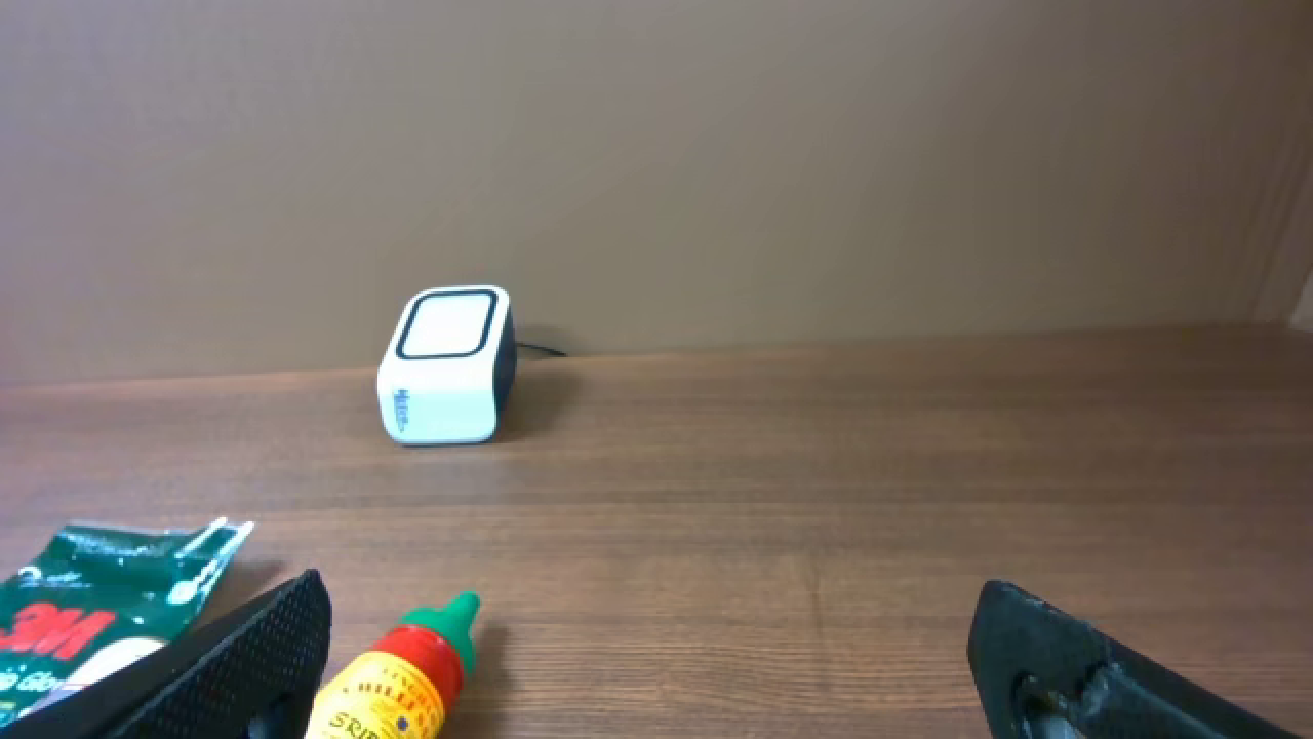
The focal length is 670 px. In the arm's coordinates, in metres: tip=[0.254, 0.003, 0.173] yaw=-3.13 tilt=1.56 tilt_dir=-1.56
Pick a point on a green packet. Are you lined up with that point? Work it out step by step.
Green packet: pixel (103, 602)
Spot straight below the gripper: below the image
Offset right in the image ≈ -0.306 m
Offset up in the image ≈ 0.191 m
Image right, in the arm's axes = (cos(yaw), sin(yaw)) = (cos(-3.13), sin(-3.13)) = (-1.000, -0.012)
Image up, in the arm's axes = (-sin(yaw), cos(yaw)) = (0.012, -1.000)
Move = offset right × image right + offset up × image up = -0.306 × (-1.000, -0.012) + 0.191 × (0.012, -1.000) = (0.308, -0.187) m
Goal = tip + move = (0.254, 0.003) + (0.308, -0.187) = (0.562, -0.184) m
Distance to move = √(0.308² + (-0.187)²) = 0.360 m
Lined up (within 0.02 m)? 0.360 ≥ 0.02, so no
